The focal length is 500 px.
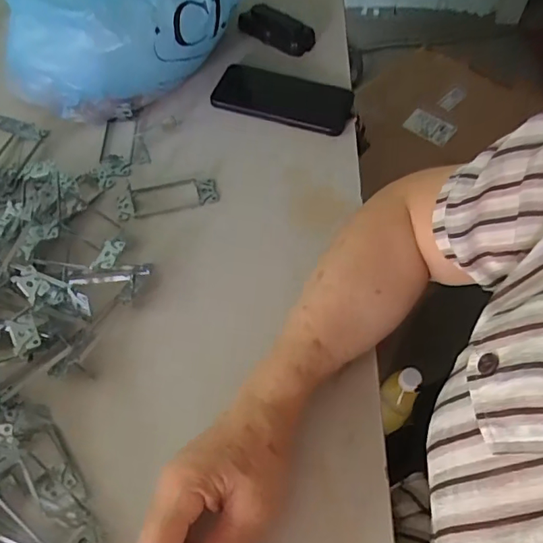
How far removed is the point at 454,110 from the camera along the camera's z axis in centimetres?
117.3

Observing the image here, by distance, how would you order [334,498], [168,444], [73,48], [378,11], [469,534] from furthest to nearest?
1. [378,11]
2. [73,48]
3. [168,444]
4. [334,498]
5. [469,534]

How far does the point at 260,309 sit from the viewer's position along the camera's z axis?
1.571 ft

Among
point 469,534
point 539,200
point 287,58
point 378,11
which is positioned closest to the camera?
point 469,534

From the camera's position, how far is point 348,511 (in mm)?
389

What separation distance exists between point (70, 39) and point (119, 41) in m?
0.05

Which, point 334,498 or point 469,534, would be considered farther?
point 334,498

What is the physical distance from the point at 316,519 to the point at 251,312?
0.605 feet

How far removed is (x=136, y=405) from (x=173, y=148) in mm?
296

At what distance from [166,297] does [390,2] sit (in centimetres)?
193.3

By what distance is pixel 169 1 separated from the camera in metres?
0.51

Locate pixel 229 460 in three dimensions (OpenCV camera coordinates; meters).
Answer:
(-0.027, 0.124, 0.332)

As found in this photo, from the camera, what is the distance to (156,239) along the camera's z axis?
512mm

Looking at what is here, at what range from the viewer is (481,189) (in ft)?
1.12

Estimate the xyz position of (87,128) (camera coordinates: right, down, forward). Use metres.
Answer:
(-0.214, -0.166, 0.586)

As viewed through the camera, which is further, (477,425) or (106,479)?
(106,479)

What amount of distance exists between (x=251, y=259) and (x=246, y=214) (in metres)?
0.05

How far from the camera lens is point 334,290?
0.41 metres

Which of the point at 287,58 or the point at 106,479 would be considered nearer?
the point at 106,479

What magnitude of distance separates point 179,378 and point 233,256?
0.13 m

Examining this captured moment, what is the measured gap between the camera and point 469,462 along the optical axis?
0.28m

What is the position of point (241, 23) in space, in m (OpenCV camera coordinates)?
(-0.042, -0.350, 0.705)

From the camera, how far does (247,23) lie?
0.70 metres
